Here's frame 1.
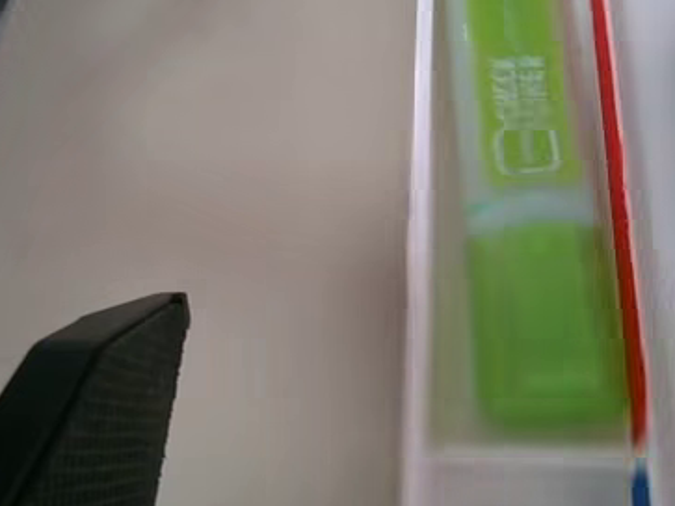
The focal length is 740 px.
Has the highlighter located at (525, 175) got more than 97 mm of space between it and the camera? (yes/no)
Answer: Yes.
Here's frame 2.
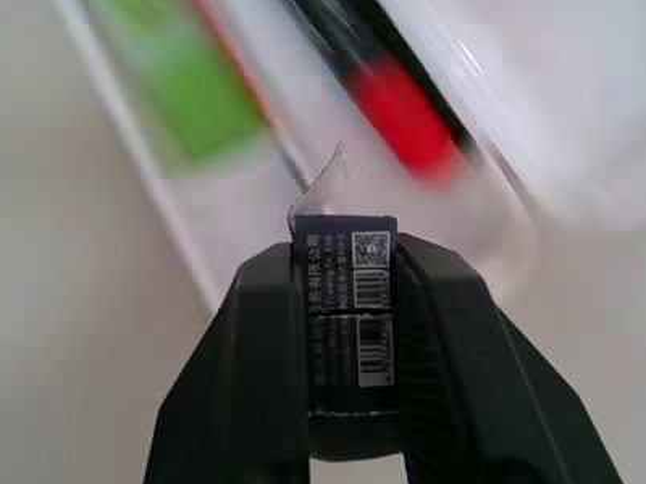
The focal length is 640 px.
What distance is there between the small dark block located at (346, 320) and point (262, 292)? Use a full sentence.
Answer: Going straight from the small dark block located at (346, 320) to point (262, 292) covers 15 mm.
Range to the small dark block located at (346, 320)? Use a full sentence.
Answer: The distance from the camera to the small dark block located at (346, 320) is 85 mm.
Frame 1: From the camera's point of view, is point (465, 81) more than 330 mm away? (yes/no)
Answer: No.
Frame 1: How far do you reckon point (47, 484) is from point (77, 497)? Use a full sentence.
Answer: From point (47, 484) to point (77, 497) it is 6 mm.
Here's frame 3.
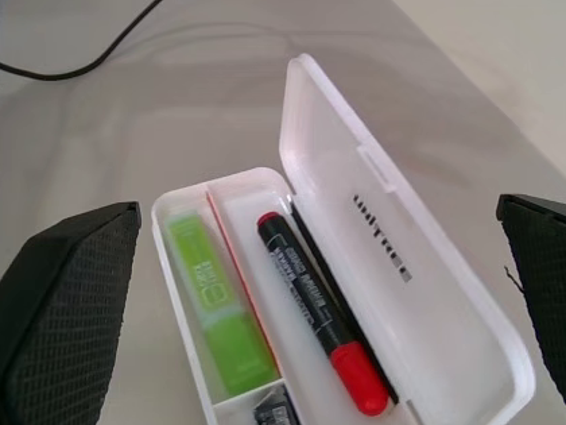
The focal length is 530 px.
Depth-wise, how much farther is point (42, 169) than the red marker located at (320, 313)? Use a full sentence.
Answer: The range offset of point (42, 169) beyond the red marker located at (320, 313) is 83 mm.
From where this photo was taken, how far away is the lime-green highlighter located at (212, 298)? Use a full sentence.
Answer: From the lens, the lime-green highlighter located at (212, 298) is about 306 mm away.
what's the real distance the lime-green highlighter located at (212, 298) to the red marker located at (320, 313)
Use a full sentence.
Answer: In the real scene, the lime-green highlighter located at (212, 298) and the red marker located at (320, 313) are separated by 62 mm, point to point.
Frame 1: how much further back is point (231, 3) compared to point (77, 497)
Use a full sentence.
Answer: Along the optical axis, point (231, 3) is offset behind point (77, 497) by 137 mm.
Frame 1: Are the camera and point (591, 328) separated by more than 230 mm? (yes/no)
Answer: No.
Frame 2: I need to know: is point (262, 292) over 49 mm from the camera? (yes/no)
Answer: Yes.
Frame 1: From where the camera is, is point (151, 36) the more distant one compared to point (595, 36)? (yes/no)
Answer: Yes.
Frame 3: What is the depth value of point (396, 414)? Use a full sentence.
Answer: The distance between the camera and point (396, 414) comes out to 274 mm.
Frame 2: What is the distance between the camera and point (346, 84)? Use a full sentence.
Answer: Measured from the camera, point (346, 84) is 194 mm away.
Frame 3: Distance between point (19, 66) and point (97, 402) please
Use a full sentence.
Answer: The Euclidean distance from point (19, 66) to point (97, 402) measures 437 mm.
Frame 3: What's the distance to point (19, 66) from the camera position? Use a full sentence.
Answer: Point (19, 66) lies at roughly 439 mm from the camera.
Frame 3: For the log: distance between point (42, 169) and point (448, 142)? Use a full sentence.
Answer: Point (42, 169) and point (448, 142) sit about 296 mm from each other.
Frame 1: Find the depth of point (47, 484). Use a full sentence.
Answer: The photo places point (47, 484) at a depth of 62 mm.
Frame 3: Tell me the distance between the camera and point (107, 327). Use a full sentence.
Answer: The scene depth at point (107, 327) is 84 mm.
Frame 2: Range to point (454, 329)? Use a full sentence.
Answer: The estimated depth of point (454, 329) from the camera is 70 mm.
